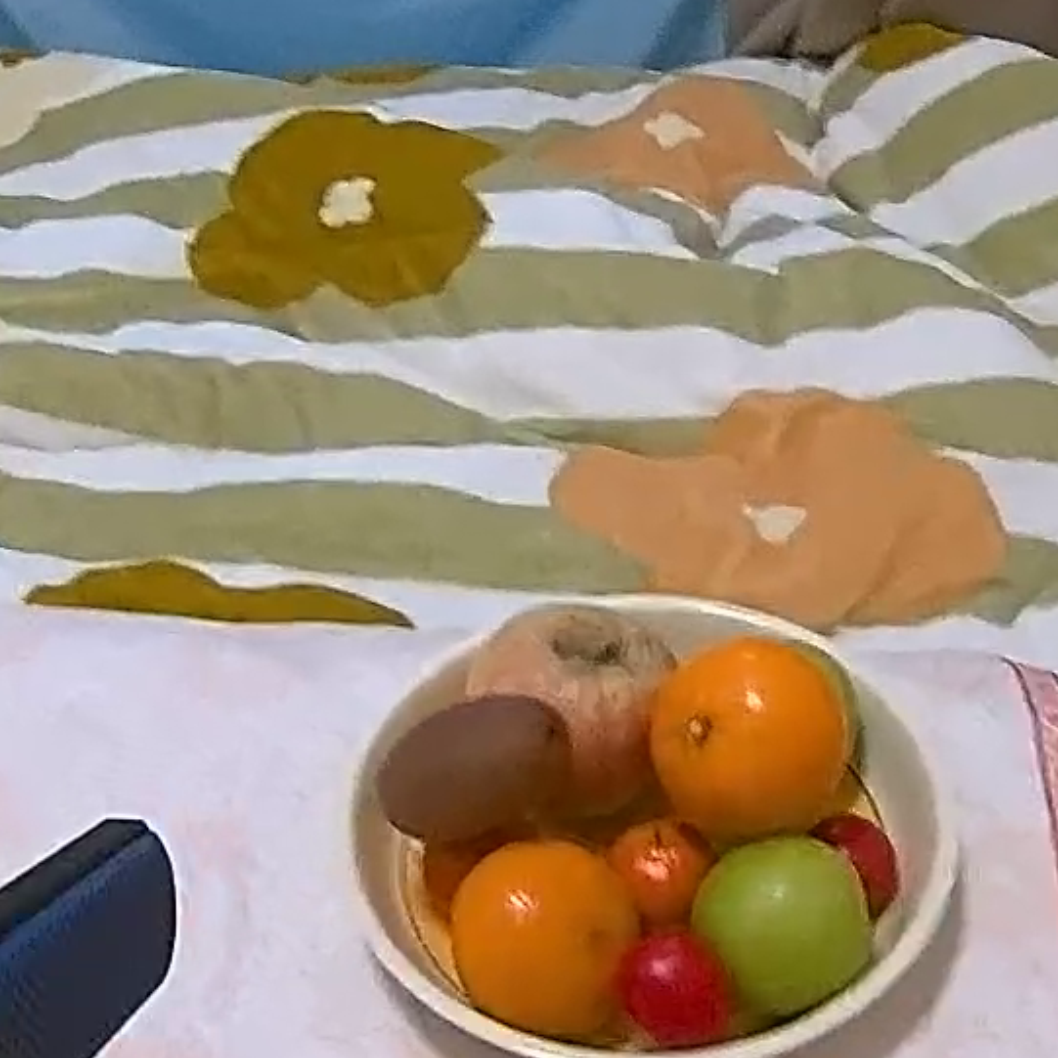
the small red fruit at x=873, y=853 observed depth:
44.9 centimetres
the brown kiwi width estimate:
3.9 centimetres
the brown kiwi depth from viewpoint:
41.8 centimetres
